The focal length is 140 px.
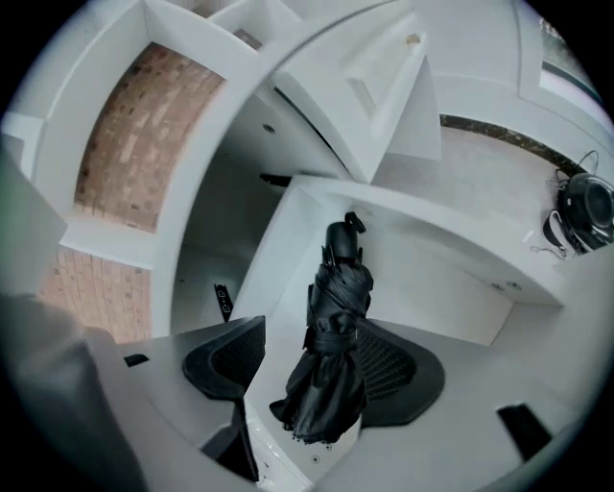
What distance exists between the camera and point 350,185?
0.143 meters

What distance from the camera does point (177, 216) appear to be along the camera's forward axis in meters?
0.073

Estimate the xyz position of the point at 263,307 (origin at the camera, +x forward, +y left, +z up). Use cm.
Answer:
(24.8, 8.2, -11.2)

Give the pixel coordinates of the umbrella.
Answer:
[331, 337]

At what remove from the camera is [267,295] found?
0.243 metres

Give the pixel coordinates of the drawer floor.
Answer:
(432, 280)

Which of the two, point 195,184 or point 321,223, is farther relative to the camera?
point 321,223

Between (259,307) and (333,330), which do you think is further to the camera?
(259,307)

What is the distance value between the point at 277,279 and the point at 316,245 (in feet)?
0.287

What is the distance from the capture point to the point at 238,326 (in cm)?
6.7

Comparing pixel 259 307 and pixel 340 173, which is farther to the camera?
pixel 259 307

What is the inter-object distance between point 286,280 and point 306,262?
4.8 centimetres

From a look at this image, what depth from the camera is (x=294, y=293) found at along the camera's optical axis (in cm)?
24.8

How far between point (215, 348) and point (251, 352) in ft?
0.111

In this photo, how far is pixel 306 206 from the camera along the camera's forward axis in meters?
0.219

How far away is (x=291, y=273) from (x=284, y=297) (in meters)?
0.049

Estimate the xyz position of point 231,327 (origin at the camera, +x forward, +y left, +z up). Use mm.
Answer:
(65, 40, -42)

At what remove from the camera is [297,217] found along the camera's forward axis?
0.722 ft

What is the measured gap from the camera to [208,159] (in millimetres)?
71
